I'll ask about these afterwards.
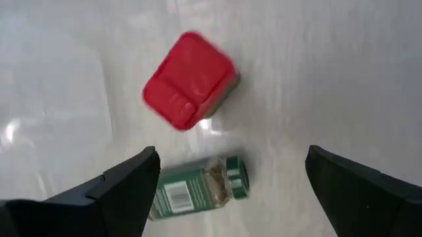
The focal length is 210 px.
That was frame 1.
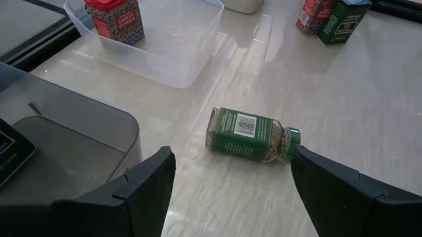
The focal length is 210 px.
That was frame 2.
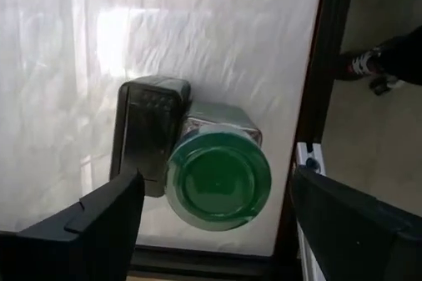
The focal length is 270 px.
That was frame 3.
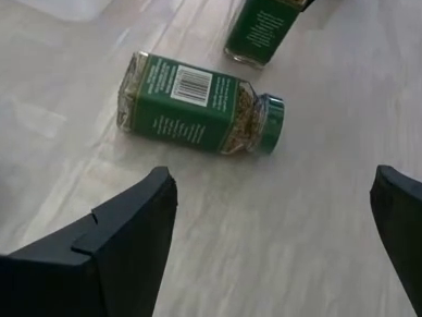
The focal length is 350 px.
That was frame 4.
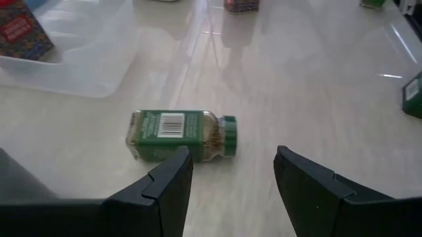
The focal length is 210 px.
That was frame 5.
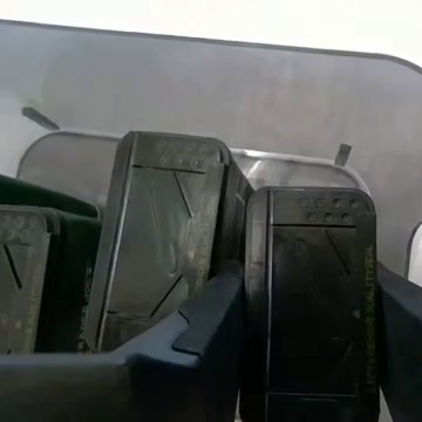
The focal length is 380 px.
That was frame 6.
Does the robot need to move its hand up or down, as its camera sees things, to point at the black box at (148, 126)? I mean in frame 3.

up

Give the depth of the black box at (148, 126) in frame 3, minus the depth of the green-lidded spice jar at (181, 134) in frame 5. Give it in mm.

-66 mm

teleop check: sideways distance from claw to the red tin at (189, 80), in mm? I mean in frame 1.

27 mm left

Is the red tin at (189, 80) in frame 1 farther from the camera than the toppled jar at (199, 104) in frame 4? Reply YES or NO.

NO

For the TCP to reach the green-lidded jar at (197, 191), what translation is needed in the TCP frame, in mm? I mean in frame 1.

25 mm left / 74 mm down / 67 mm forward

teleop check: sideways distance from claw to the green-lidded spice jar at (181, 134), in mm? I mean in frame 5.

40 mm left

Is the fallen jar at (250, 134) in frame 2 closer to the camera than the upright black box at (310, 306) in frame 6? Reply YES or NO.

NO

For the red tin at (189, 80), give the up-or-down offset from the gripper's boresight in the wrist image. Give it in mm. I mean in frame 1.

30 mm up

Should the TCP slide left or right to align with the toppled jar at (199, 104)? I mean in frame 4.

left

